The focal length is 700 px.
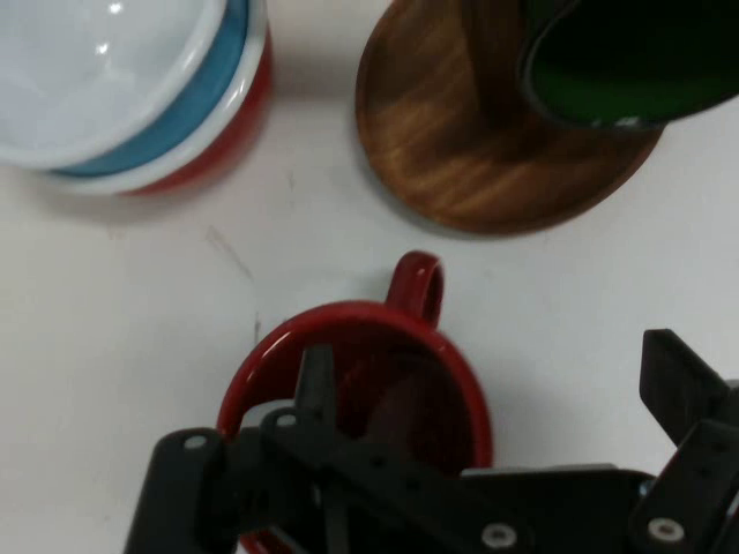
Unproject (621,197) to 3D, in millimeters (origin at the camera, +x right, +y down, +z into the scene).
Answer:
(115, -36, 320)

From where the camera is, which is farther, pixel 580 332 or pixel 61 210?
pixel 61 210

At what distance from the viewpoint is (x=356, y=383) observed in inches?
12.62

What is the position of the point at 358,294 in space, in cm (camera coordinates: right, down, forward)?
(-0.6, 0.9, 33.6)

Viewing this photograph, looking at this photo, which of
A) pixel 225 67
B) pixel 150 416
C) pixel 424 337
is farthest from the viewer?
pixel 150 416

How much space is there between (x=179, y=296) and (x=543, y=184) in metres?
0.187

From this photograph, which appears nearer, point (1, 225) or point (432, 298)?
point (432, 298)

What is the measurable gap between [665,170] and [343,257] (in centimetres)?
15.4

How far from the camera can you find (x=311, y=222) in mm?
351

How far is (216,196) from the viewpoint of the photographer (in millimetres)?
365

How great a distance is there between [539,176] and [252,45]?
139mm

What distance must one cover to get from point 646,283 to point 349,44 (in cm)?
19.3

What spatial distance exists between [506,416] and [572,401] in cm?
2.9

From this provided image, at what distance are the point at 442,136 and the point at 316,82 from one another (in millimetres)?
80

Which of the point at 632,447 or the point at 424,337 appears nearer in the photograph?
the point at 424,337

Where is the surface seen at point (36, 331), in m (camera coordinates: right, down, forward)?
(-0.176, 0.030, 0.372)

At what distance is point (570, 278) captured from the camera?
0.315m

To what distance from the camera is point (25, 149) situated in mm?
281

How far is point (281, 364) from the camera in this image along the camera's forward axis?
10.06 inches

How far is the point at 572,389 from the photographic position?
30.6 cm

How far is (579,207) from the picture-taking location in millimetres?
314

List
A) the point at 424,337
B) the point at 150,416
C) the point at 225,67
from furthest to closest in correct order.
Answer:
the point at 150,416 → the point at 225,67 → the point at 424,337

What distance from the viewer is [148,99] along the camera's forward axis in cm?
26.5
